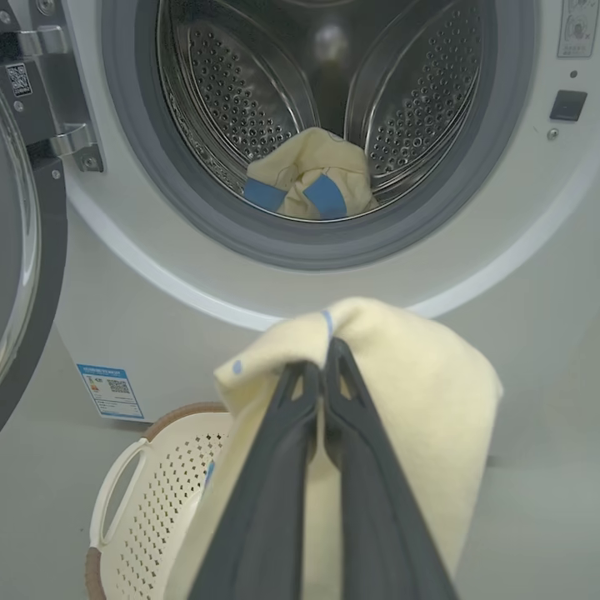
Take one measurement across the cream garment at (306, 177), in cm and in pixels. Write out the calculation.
Real span ≈ 14.7 cm
Edges: (243, 193), (366, 163)
Span in pixels = √((366 - 243)² + (193 - 163)²) = 127 px
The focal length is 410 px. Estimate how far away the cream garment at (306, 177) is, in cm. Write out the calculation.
Depth = focal length · real span / span in pixels = 410 · 14.7 / 127 = 47.5 cm
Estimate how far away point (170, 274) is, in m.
0.441
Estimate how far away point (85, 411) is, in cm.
63.4
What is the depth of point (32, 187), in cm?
22.2
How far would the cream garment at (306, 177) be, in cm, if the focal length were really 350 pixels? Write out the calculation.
Depth = focal length · real span / span in pixels = 350 · 14.7 / 127 = 40.5 cm
